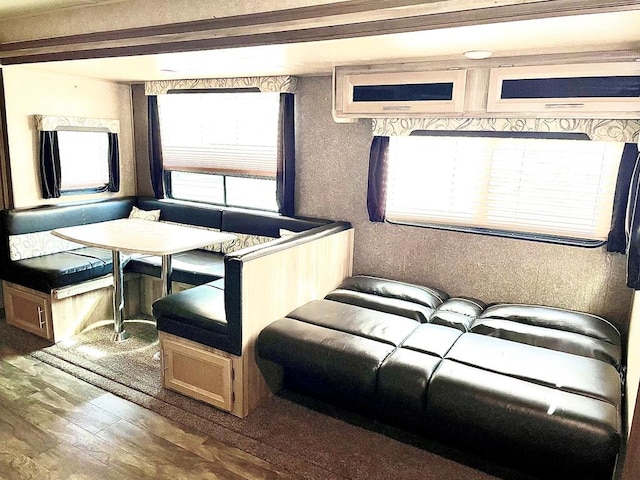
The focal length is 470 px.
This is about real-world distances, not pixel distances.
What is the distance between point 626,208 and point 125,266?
3494 mm

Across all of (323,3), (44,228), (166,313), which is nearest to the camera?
(323,3)

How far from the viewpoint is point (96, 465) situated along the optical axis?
2170 millimetres

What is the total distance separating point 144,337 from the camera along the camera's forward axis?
3.54m

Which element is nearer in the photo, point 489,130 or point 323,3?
point 323,3

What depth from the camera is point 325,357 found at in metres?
2.36

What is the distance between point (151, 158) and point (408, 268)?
2680 millimetres

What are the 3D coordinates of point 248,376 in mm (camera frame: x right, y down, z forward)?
(-393, 751, 2584)

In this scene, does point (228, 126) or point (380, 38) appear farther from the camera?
point (228, 126)

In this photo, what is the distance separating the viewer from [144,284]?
3.99 m

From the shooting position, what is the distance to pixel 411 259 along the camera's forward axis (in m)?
3.39

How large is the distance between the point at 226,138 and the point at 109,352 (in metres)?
1.99

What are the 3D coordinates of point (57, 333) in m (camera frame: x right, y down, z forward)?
(-1.91, 0.68, 3.41)

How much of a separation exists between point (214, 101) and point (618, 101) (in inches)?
120

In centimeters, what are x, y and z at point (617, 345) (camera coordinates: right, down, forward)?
(155, 55, 246)

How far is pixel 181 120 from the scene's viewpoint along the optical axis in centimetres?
436

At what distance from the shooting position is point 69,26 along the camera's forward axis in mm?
3012

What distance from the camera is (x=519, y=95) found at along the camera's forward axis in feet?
8.23

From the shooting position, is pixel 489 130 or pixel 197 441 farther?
pixel 489 130

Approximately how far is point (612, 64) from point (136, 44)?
2550 millimetres

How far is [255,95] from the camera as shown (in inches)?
153

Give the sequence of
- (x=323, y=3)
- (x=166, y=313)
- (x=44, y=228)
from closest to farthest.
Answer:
1. (x=323, y=3)
2. (x=166, y=313)
3. (x=44, y=228)

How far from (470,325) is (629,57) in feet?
5.18
